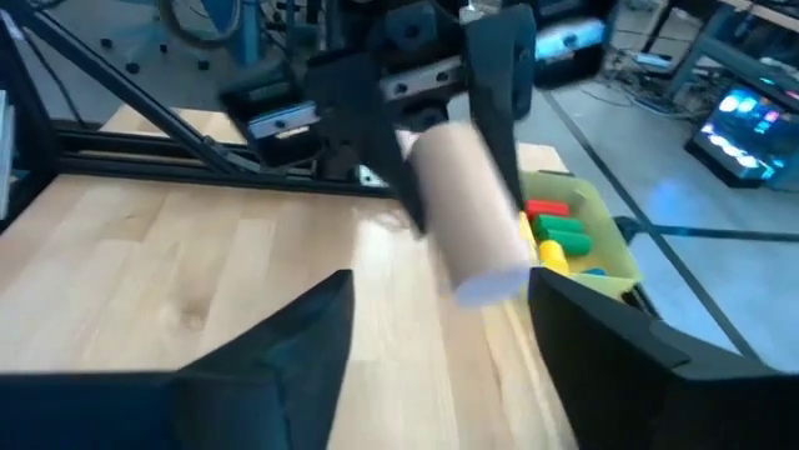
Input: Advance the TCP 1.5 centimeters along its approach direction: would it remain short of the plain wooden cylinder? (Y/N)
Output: Y
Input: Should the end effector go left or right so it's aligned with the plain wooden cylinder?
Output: right
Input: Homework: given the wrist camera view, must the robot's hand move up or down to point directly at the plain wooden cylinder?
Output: up
